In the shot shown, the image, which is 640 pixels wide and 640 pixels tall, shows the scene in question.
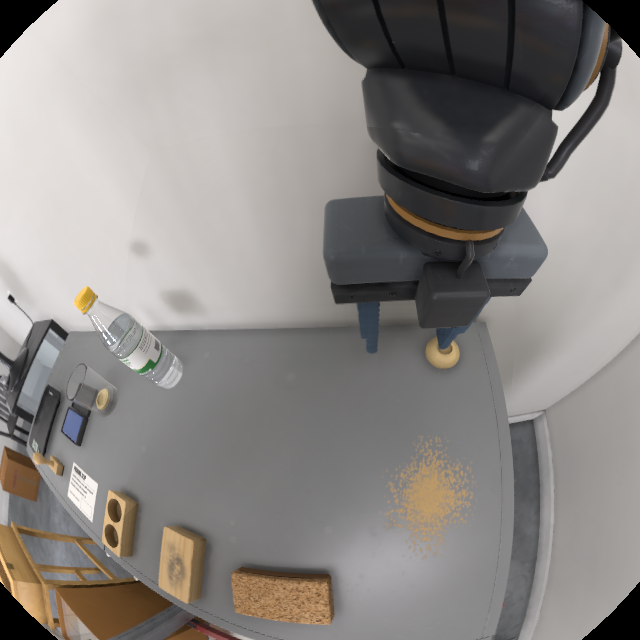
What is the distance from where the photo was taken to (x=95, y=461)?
28.6 cm

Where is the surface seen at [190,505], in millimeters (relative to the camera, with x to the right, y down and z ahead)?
(-176, 252, 240)

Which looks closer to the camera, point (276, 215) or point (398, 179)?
point (398, 179)

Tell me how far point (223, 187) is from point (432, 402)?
0.34m

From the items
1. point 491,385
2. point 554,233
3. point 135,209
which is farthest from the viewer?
point 491,385

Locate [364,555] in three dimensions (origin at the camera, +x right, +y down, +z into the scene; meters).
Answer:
(0.048, 0.255, 0.181)

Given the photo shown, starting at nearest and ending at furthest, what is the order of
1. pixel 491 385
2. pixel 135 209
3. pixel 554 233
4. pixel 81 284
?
pixel 554 233 → pixel 135 209 → pixel 491 385 → pixel 81 284

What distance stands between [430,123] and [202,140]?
0.685ft

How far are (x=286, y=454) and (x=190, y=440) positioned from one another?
5.96 inches

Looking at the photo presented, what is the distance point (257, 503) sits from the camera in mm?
238

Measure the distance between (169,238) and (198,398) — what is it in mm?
238

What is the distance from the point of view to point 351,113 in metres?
0.15

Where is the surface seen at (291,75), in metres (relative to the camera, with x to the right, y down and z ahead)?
(-0.022, -0.185, 0.123)

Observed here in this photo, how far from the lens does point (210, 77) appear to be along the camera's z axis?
0.12m

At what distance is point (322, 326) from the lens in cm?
38.4

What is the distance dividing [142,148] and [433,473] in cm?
47.0

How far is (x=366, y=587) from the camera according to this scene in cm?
15.4

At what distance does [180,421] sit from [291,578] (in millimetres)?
273

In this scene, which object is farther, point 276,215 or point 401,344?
point 401,344

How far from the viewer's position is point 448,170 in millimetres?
60

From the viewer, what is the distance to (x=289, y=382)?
1.094 feet

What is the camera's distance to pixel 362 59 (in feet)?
0.15

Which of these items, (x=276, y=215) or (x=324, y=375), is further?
(x=324, y=375)
